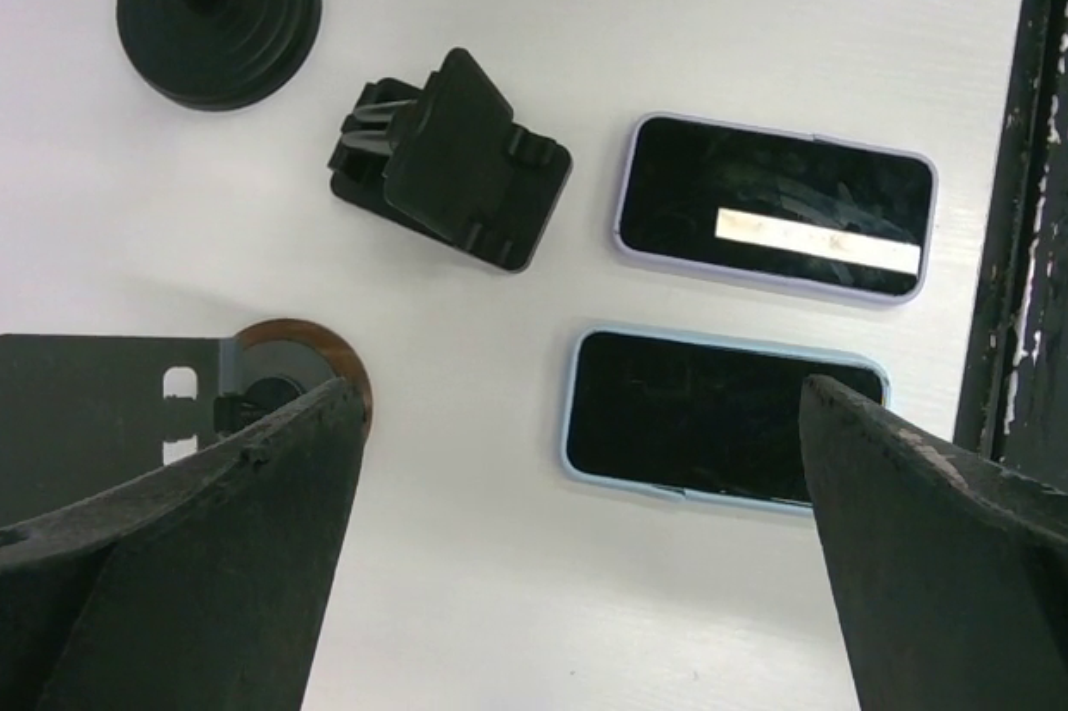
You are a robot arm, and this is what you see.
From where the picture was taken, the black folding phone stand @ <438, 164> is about 307 millimeters away.
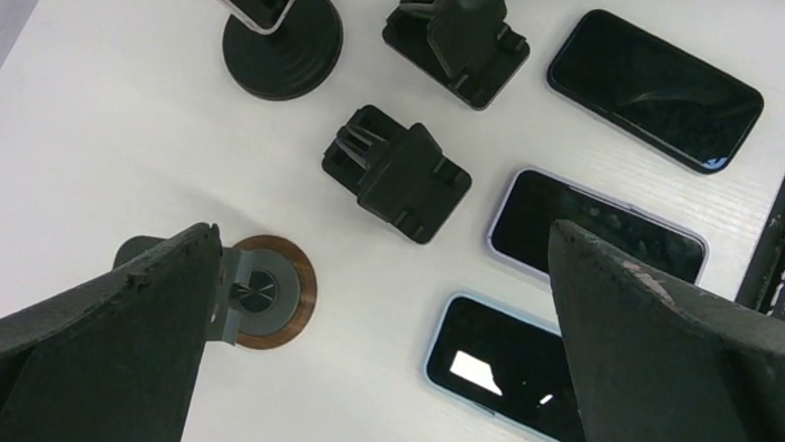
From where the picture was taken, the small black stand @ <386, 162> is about 372 millimeters away.
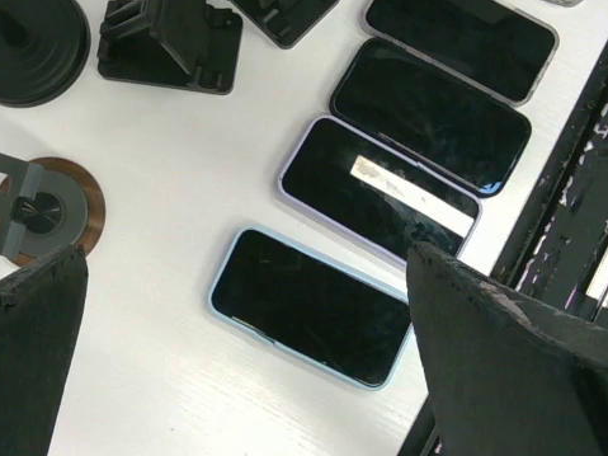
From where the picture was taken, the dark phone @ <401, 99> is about 437 millimeters away.
